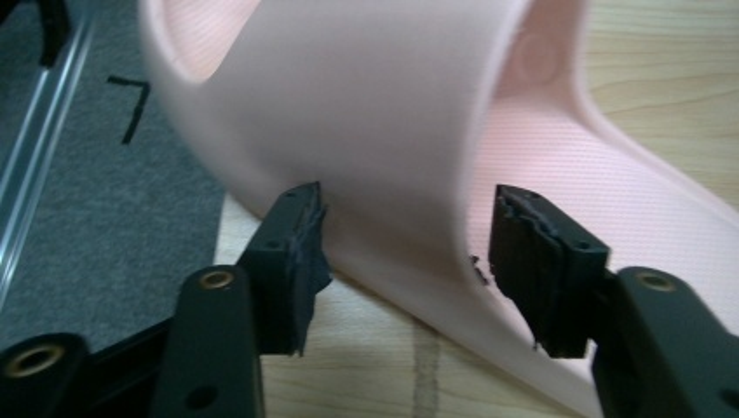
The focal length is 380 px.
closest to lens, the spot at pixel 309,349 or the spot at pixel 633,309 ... the spot at pixel 633,309
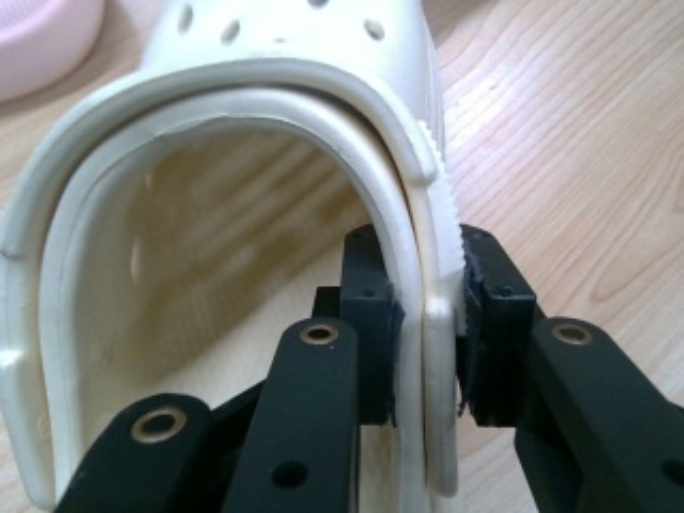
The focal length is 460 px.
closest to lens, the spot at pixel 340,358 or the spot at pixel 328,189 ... the spot at pixel 340,358
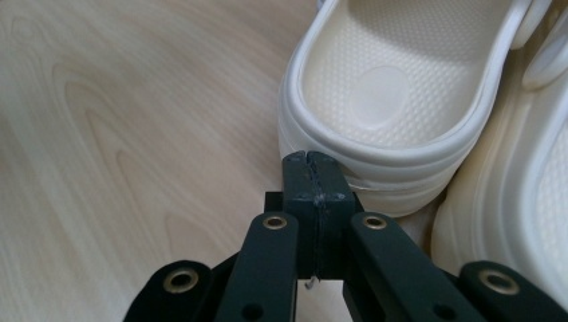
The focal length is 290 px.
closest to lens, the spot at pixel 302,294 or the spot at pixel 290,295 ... the spot at pixel 290,295
